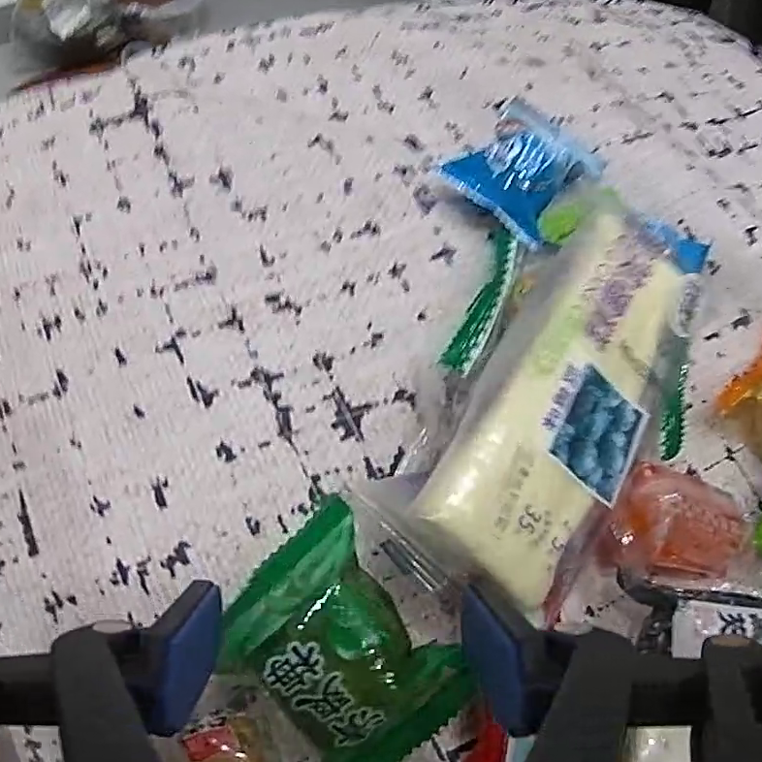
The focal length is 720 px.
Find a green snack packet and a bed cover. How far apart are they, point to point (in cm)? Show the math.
Green snack packet: at (311, 623), depth ≈ 15.5 cm
Bed cover: at (155, 303), depth ≈ 22.9 cm
Difference across the image ≈ 10.0 cm
Depth difference = 22.9 - 15.5 = 7.4 cm
Total distance = sqrt(difference across the image^2 + depth difference^2) = sqrt(10.0^2 + 7.4^2) = 12.4 cm
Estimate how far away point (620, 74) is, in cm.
32.1
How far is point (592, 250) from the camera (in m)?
0.193
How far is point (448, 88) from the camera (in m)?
0.290
